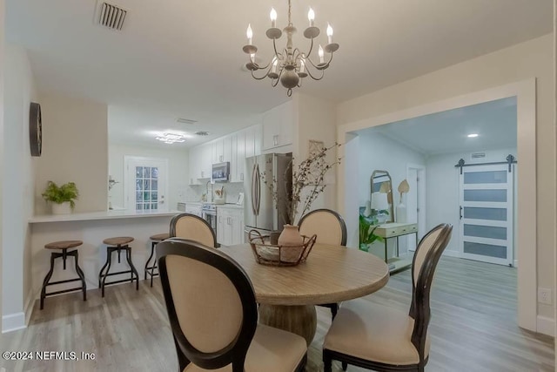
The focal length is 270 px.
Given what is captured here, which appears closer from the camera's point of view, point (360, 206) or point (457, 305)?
point (457, 305)

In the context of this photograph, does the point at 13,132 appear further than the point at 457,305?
No

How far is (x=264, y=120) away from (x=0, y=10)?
3539 mm

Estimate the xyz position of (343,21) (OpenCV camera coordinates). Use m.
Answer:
(0.49, -1.23, 2.01)

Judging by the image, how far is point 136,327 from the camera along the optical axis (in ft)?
7.63

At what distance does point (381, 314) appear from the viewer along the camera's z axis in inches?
59.8

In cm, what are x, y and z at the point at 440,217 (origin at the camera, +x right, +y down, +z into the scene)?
(336, 65, 556)

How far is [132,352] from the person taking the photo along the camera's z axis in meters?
1.96

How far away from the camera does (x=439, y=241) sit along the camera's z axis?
1243 millimetres

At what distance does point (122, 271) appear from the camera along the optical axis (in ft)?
11.2

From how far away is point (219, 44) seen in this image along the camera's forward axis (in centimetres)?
230

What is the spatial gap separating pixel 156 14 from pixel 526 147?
3.15m

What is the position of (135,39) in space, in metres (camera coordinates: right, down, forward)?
(-1.18, -1.21, 2.22)

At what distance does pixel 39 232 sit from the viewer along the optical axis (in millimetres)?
2898

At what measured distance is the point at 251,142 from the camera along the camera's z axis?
5.06 metres

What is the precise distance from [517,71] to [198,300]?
308 cm

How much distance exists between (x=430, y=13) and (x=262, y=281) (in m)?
2.15

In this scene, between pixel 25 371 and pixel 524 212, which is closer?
pixel 25 371

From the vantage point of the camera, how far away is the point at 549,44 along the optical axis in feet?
7.09

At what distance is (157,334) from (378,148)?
435 cm

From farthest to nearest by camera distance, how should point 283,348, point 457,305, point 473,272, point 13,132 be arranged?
point 473,272 → point 457,305 → point 13,132 → point 283,348

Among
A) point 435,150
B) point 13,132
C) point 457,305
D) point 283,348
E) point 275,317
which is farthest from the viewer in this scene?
point 435,150

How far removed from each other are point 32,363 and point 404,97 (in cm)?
406
